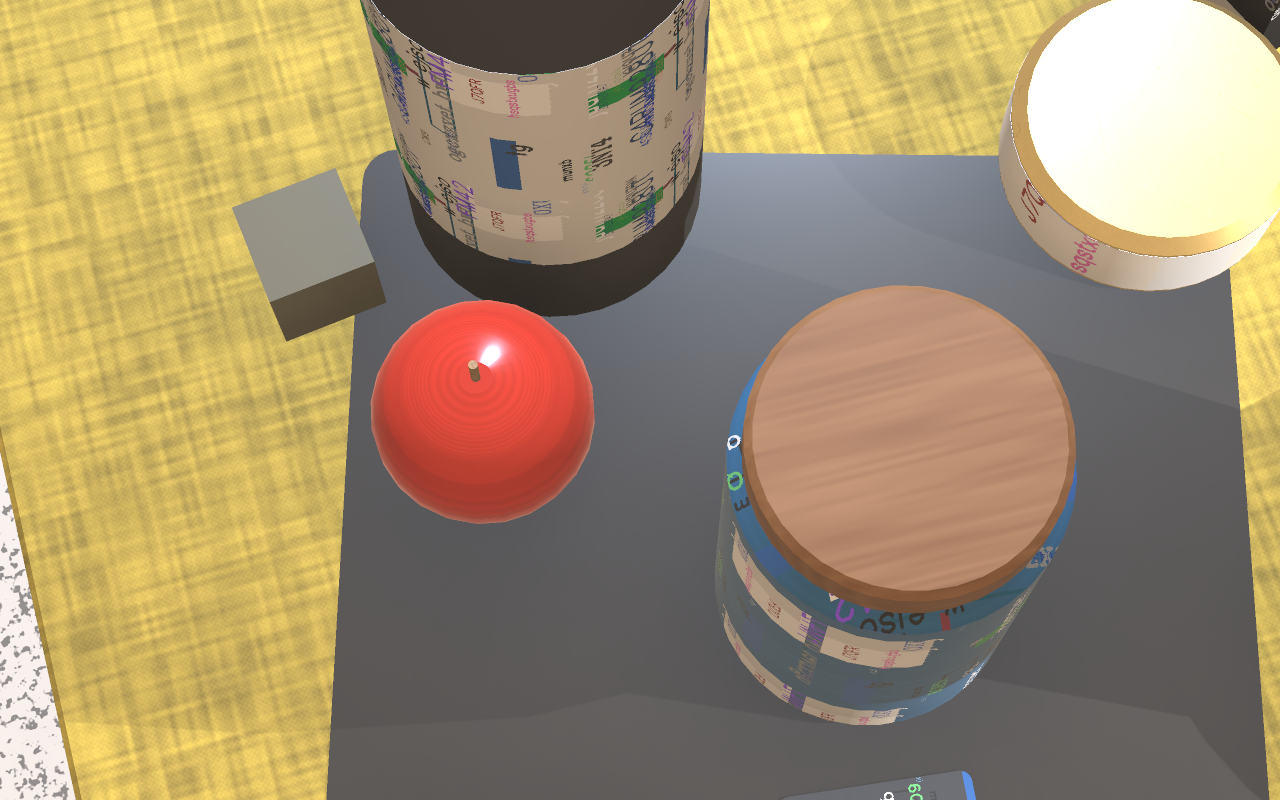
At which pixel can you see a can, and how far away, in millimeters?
[1145, 141], 658 millimeters

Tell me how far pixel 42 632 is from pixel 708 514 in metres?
0.19

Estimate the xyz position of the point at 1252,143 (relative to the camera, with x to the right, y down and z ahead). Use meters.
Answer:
(0.175, -0.073, 0.657)

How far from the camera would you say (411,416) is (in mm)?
614

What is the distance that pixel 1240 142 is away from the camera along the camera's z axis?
0.66m

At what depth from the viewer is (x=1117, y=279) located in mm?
671

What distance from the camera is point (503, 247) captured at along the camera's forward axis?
2.078 ft

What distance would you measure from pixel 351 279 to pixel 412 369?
0.05m

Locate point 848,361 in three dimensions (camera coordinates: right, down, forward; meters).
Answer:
(0.048, -0.009, 0.531)

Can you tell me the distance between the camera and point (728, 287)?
0.68m

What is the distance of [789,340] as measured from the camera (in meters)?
0.53

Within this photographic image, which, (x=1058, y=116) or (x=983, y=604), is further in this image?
(x=1058, y=116)

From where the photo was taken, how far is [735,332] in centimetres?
67.7

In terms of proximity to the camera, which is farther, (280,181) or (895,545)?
(280,181)

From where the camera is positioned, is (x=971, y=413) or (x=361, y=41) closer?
(x=971, y=413)

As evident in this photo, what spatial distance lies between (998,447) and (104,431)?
27.7 cm

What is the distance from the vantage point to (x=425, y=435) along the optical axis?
613 millimetres

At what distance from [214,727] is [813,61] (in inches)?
10.54
